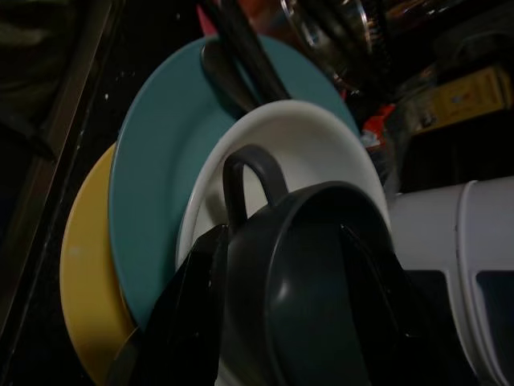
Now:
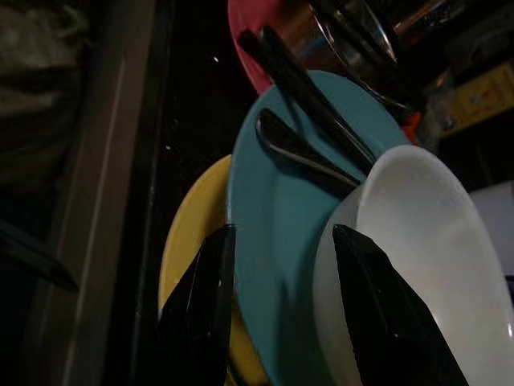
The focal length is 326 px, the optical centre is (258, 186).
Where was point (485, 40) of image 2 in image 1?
[473, 40]
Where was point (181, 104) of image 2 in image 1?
[129, 56]
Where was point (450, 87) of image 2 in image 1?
[433, 83]
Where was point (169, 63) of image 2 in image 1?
[123, 13]
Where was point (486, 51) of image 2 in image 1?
[473, 52]
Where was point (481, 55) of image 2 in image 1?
[468, 55]
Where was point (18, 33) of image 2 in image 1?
out of view
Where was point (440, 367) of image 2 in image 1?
on the gripper
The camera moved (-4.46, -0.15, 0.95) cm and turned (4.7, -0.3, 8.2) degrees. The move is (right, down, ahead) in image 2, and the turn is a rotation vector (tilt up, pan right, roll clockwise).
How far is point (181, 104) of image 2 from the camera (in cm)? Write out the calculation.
In image 1: (129, 56)
Lens distortion: small
Without the rotation = (129, 56) rotated by (-4.7, 0.3, -8.2) degrees = (119, 105)
Shift in x = 119 − 181 = -62 px
Pixels from centre = 119 − 258 = -139 px
Depth = (focal length × move right − pixels from centre × move ahead) ÷ shift = (326 × (-4.46) − (-139) × 0.95) ÷ (-62) = (-1453.96 − (-132.05)) ÷ (-62) = -1321.91 ÷ (-62) = 21.3 cm
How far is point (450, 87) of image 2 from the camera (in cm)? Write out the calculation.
In image 1: (433, 83)
Lens distortion: small
Without the rotation = (433, 83) rotated by (-4.7, 0.3, -8.2) degrees = (417, 88)
Shift in x = 417 − 450 = -33 px
Pixels from centre = 417 − 258 = 159 px
Depth = (focal length × move right − pixels from centre × move ahead) ÷ shift = (326 × (-4.46) − 159 × 0.95) ÷ (-33) = (-1453.96 − 151.05) ÷ (-33) = -1605.01 ÷ (-33) = 48.6 cm
